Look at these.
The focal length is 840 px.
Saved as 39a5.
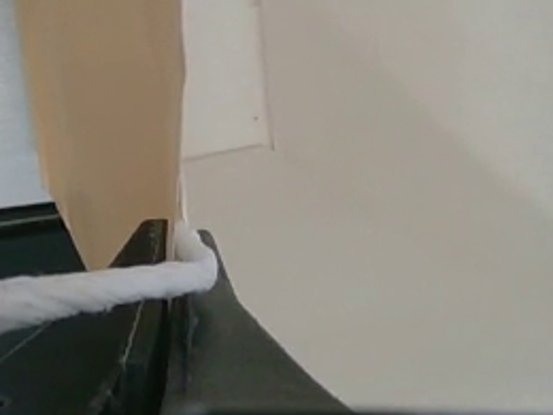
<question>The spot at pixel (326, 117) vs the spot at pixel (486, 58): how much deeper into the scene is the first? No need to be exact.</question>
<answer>Approximately 69 millimetres.</answer>
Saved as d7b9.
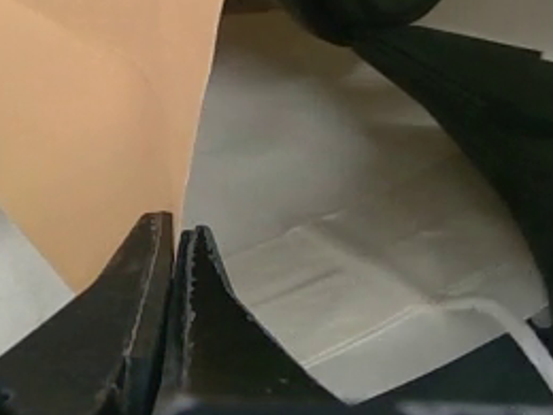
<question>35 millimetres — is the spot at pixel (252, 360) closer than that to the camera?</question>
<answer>No.</answer>
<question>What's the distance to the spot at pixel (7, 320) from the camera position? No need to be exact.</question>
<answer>Approximately 345 millimetres.</answer>
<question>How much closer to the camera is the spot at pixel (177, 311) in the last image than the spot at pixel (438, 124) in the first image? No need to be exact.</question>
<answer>221 millimetres.</answer>
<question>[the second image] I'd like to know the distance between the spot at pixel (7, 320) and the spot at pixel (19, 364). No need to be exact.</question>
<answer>Approximately 279 millimetres.</answer>
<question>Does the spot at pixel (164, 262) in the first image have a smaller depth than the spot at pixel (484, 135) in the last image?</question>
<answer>Yes.</answer>
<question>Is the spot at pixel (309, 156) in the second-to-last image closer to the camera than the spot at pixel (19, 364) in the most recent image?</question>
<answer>No.</answer>
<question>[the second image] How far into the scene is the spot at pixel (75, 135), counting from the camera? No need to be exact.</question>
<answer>Approximately 168 millimetres.</answer>
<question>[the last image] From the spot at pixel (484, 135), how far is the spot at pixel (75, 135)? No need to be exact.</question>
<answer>Approximately 97 millimetres.</answer>
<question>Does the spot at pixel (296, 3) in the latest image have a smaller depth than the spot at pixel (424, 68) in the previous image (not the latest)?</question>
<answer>Yes.</answer>
